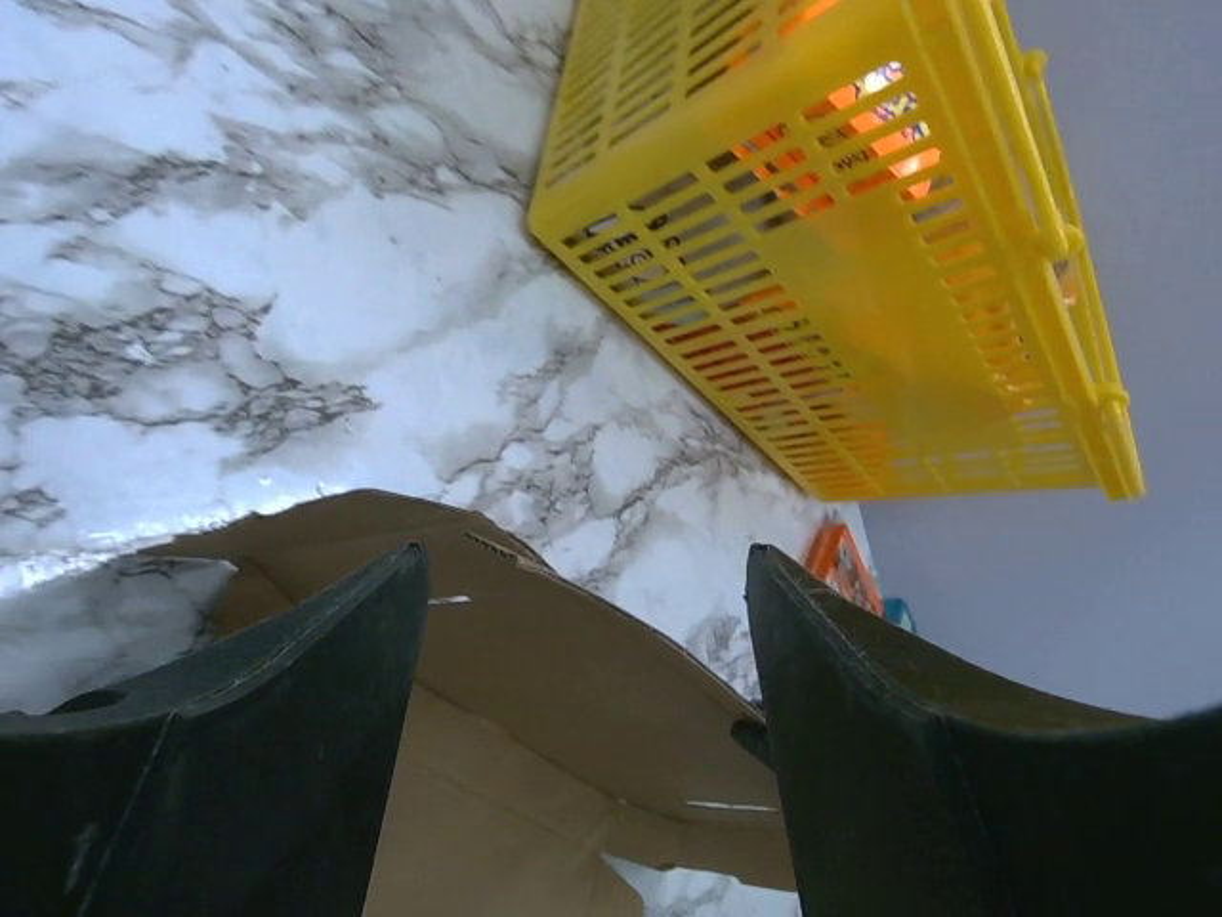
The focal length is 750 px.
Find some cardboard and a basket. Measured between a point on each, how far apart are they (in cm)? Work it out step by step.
Cardboard: pixel (566, 734), depth ≈ 30.2 cm
Basket: pixel (816, 195), depth ≈ 34.5 cm
Offset across the image ≈ 26.0 cm
Depth offset = 34.5 - 30.2 = 4.3 cm
Distance = √(offset across the image² + depth offset²) = √(26.0² + 4.3²) = 26.4 cm
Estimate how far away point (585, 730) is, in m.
0.288
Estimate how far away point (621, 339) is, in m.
0.474
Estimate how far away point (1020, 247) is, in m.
0.335
